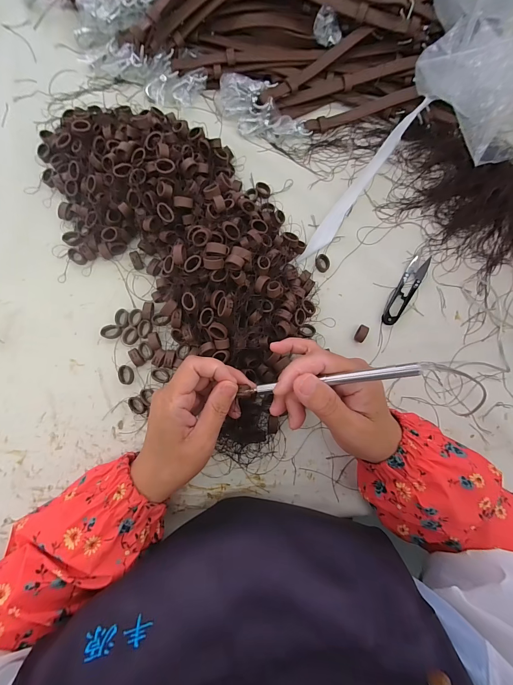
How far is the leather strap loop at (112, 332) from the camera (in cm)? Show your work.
Edge pixels: (100, 332), (122, 332)
Actual span ≈ 2.5 cm
Span in pixels = 122 - 100 = 22 px
Focal length ≈ 300 px
Distance from the camera = focal length × actual span / span in pixels = 300 × 2.5 / 22 = 34.1 cm
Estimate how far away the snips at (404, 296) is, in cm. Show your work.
Edge pixels: (429, 256), (388, 325)
Actual span ≈ 10.0 cm
Span in pixels = √((429 - 388)² + (325 - 256)²) = 80 px
Distance from the camera = focal length × actual span / span in pixels = 300 × 10.0 / 80 = 37.5 cm
